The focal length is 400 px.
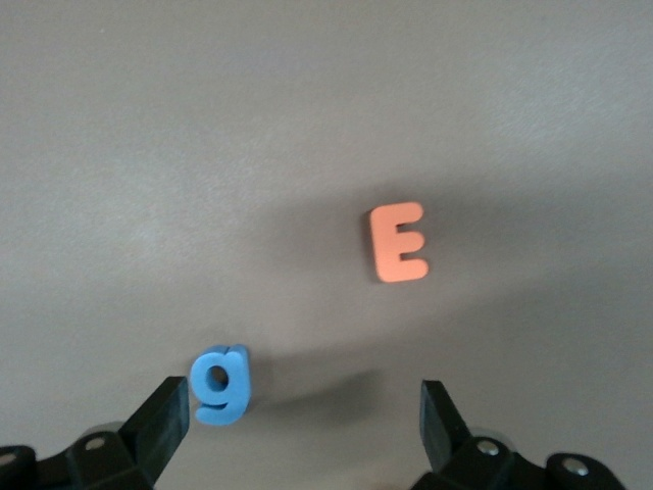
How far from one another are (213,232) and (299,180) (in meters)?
0.043

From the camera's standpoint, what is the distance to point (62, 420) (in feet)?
0.581

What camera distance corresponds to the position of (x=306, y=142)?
165 mm

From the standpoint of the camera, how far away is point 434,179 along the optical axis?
0.167 meters

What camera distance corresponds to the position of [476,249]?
0.170m

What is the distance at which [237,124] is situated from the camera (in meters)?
0.165

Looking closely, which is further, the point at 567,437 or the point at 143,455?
the point at 567,437

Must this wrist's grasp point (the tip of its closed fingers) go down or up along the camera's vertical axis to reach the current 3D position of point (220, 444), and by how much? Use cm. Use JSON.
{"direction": "down", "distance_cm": 2.6}

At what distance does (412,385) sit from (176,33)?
0.180m

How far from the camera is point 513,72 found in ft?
0.534

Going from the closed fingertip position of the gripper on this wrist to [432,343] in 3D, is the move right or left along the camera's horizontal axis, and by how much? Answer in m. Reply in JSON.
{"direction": "right", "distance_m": 0.055}

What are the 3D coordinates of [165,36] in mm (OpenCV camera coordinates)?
(-67, -88, 161)

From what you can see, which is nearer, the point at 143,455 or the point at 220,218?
the point at 143,455

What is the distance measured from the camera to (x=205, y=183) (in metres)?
0.167

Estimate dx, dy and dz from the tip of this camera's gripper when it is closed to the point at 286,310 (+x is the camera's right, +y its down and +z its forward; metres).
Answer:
(-0.009, -0.036, 0.008)

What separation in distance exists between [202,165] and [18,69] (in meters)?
0.084

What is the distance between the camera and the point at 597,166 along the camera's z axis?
166 millimetres

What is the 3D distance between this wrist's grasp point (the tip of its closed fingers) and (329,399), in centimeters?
1.7

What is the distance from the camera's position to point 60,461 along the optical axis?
108 millimetres

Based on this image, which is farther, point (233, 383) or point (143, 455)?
point (233, 383)

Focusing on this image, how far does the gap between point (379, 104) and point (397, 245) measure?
5.9 cm

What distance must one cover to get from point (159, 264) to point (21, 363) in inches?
3.05

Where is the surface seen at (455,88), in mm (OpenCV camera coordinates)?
(52, -67, 163)

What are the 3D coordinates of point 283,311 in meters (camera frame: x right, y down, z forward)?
(-0.020, 0.027, 0.172)

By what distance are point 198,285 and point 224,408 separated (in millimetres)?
55
